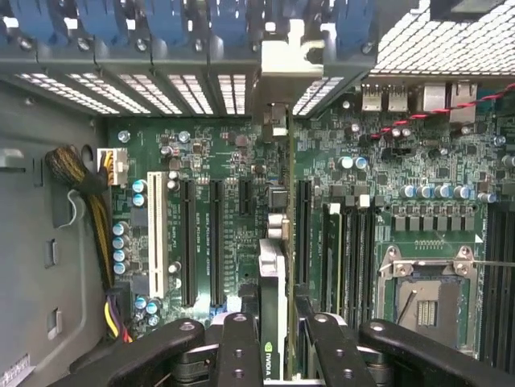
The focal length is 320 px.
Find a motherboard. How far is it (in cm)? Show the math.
Location: (390, 199)
Edges: (112, 204), (486, 226)
Size in pixels = √((486 - 112)² + (226 - 204)²) = 375 px
True size ≈ 27.4 cm
Depth = focal length · true size / size in pixels = 320 · 27.4 / 375 = 23.4 cm
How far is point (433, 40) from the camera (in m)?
0.142
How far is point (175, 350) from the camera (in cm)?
8.9
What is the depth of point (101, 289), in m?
0.221
